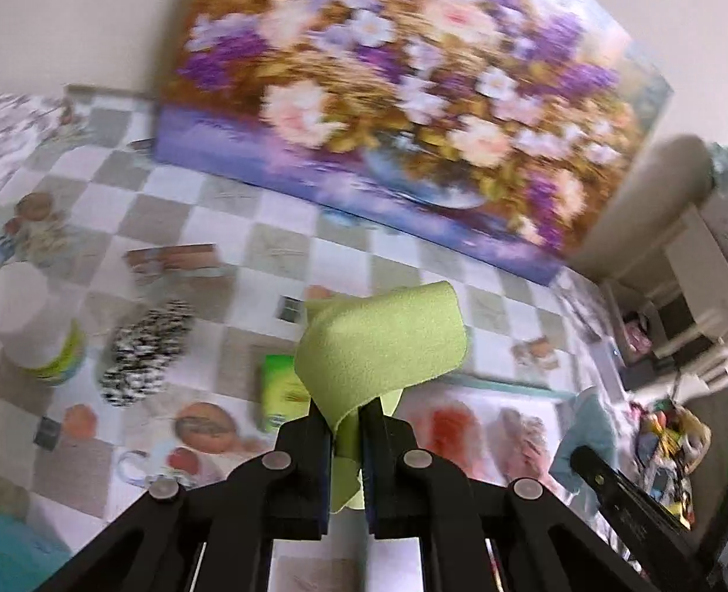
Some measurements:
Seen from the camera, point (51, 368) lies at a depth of 6.8 in.
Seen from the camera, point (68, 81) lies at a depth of 12.6 in.
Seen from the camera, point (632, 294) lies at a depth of 28.5 in.
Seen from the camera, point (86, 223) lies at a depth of 10.9 in.
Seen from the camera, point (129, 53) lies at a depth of 12.6 in.
